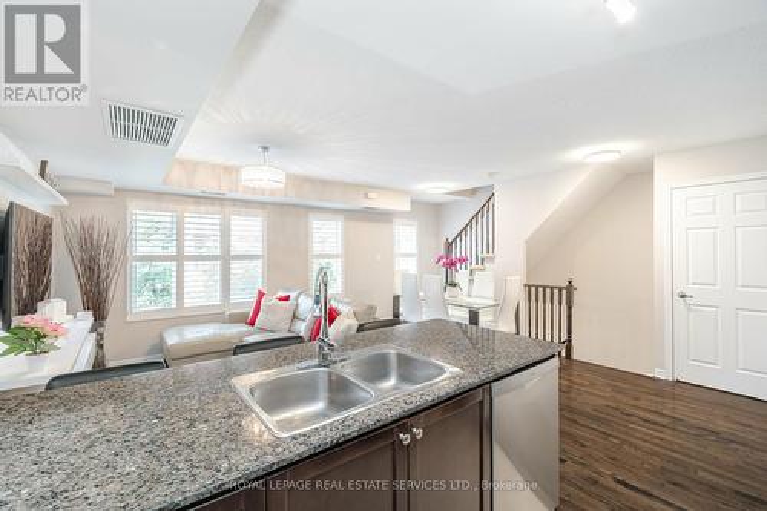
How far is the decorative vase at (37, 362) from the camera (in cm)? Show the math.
Endpoints: (25, 361), (48, 361)
Physical span: about 11.7 cm
Span in pixels = 48 - 25 = 23 px
Focal length: about 330 px
Depth = focal length * physical span / span in pixels = 330 * 11.7 / 23 = 167.9 cm
